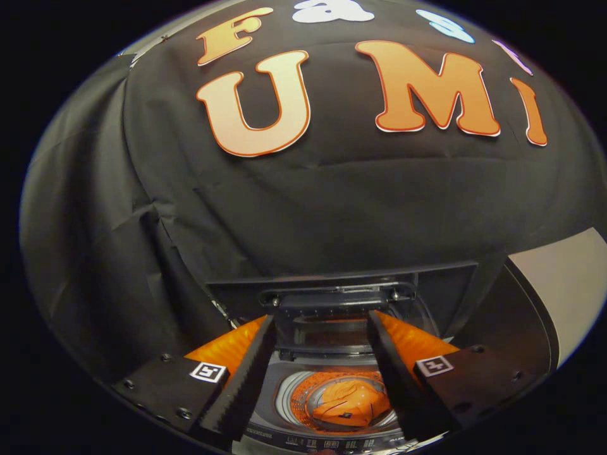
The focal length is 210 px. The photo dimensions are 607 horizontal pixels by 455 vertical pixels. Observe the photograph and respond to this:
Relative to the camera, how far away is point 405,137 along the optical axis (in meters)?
0.405

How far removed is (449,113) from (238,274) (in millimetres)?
904

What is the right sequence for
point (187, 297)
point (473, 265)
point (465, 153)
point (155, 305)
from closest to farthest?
1. point (473, 265)
2. point (465, 153)
3. point (155, 305)
4. point (187, 297)

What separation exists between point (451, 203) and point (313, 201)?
0.384 m

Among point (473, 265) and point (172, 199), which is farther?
point (172, 199)

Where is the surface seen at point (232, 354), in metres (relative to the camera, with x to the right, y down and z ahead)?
(-0.039, 0.076, 0.085)

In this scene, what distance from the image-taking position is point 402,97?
1.154 ft

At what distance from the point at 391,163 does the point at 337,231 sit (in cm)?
26.0

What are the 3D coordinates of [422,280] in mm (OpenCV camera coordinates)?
(142, 72, 213)

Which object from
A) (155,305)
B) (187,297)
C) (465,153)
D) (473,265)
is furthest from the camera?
(187,297)

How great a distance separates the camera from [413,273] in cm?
21.0

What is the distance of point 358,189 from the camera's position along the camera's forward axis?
502 mm

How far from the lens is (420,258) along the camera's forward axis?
566 millimetres

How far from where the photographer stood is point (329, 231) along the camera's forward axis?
22.95 inches

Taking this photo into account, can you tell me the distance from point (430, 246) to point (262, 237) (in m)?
0.522

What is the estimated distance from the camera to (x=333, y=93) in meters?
0.387

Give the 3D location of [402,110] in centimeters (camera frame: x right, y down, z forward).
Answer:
(22.2, -32.0, 37.0)

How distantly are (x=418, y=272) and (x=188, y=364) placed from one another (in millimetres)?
237

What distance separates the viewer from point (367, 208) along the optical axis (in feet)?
1.715

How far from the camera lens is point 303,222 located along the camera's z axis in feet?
1.916

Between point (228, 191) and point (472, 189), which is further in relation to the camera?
point (228, 191)

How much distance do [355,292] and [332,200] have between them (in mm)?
349

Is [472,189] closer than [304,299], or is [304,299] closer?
[304,299]
